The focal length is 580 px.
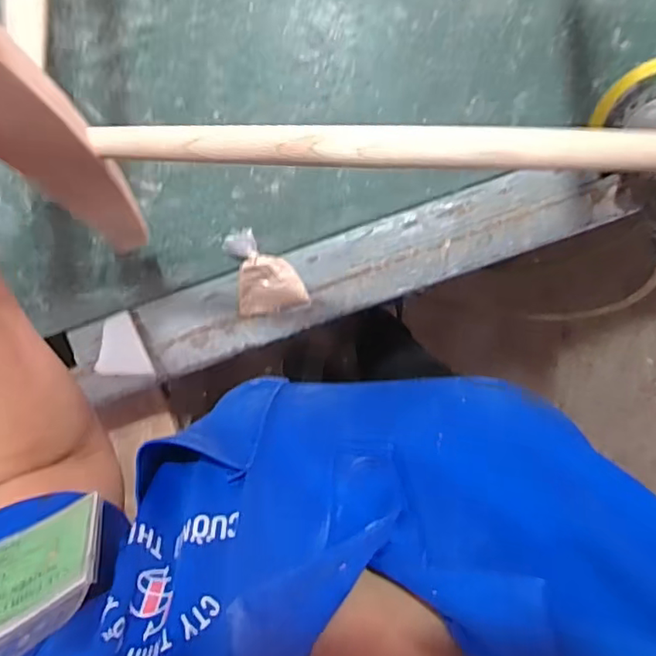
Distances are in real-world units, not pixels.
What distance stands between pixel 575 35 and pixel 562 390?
0.905m

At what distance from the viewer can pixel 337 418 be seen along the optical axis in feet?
0.997

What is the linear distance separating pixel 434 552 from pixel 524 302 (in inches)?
43.87

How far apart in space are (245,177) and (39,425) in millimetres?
342

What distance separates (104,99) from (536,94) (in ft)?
1.443

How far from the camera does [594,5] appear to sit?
1.905 ft

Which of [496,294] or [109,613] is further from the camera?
[496,294]

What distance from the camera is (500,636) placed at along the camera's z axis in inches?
7.58

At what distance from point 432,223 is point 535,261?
733 mm

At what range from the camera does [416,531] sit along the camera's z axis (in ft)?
0.799

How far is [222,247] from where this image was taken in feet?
1.942

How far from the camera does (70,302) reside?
60.5 cm

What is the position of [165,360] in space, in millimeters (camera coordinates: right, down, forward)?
(-172, 34, 624)

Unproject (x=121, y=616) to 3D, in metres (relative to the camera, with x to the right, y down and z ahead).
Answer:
(-0.078, 0.110, 0.224)

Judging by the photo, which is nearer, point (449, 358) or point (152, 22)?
point (152, 22)

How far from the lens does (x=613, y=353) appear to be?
1.299 m

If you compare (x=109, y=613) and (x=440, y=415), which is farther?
(x=440, y=415)

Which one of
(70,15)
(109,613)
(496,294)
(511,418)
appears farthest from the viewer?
(496,294)

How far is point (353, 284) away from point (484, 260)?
0.142 meters

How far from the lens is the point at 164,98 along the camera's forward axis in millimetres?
589

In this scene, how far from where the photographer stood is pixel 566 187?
60.4cm

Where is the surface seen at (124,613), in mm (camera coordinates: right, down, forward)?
(-78, 110, 227)

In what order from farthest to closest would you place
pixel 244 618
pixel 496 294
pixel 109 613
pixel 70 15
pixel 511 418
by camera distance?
pixel 496 294
pixel 70 15
pixel 511 418
pixel 109 613
pixel 244 618
